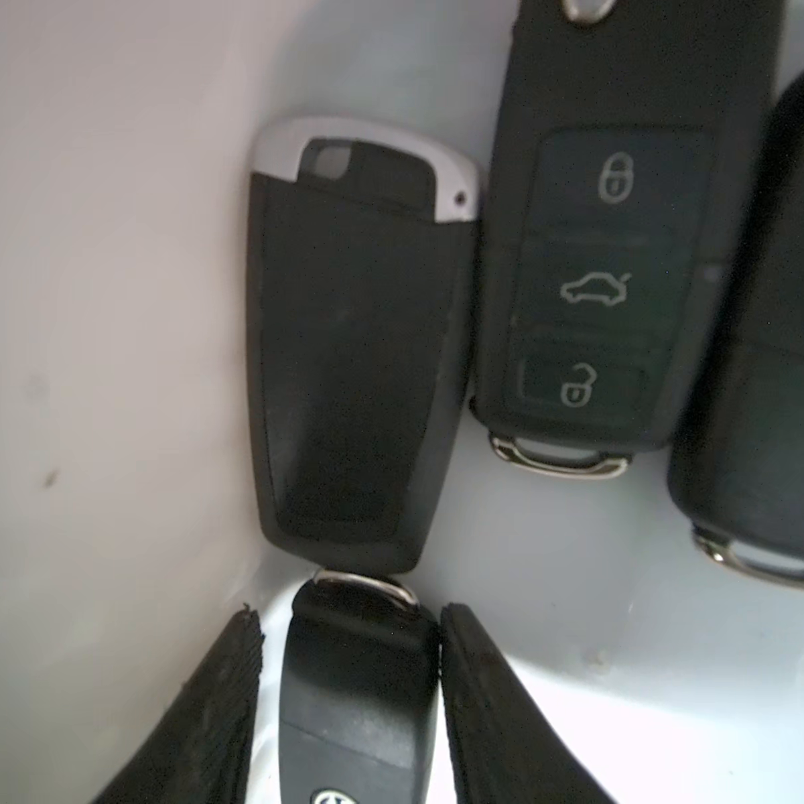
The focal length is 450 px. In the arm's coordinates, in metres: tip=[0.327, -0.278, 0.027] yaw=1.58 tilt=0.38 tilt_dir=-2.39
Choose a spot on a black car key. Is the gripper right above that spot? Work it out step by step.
Black car key: pixel (638, 88)
Going straight down, the gripper lands at: (349, 638)
Error right in the image ≈ 0.041 m
Error up in the image ≈ 0.091 m
Image right, in the arm's axes = (cos(yaw), sin(yaw)) = (cos(1.58), sin(1.58)) = (-0.009, 1.000)
Image up, in the arm's axes = (-sin(yaw), cos(yaw)) = (-1.000, -0.009)
Move = error right * image right + error up * image up = 0.041 * (-0.009, 1.000) + 0.091 * (-1.000, -0.009) = (-0.091, 0.040) m
New position = tip + move = (0.327, -0.278) + (-0.091, 0.040) = (0.236, -0.238) m
Distance to move = sqrt((-0.091)^2 + 0.040^2) = 0.099 m
Lined up (within 0.02 m)? 0.099 >= 0.02, so no
